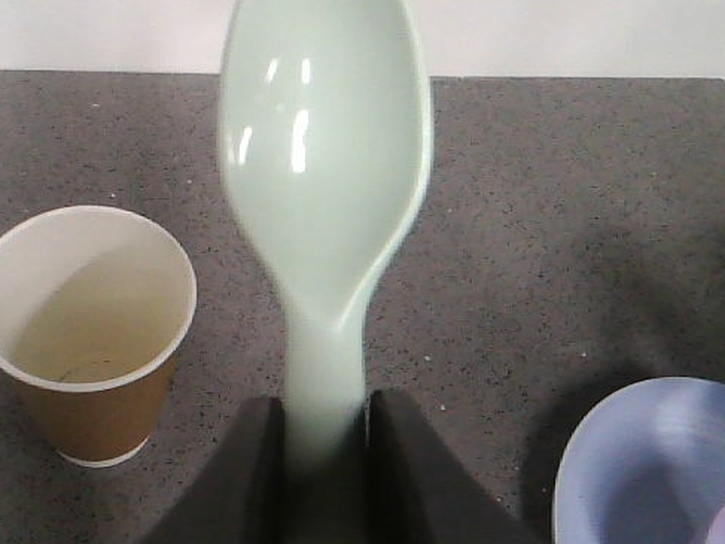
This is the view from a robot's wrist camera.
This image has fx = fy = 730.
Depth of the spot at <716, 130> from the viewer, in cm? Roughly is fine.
67
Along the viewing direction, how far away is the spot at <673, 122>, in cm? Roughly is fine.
66
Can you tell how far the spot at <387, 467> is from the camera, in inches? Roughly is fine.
4
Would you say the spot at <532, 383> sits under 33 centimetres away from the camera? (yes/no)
No.
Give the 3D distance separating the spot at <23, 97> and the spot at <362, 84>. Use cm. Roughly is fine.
46
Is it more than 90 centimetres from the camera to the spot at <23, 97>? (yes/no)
No.
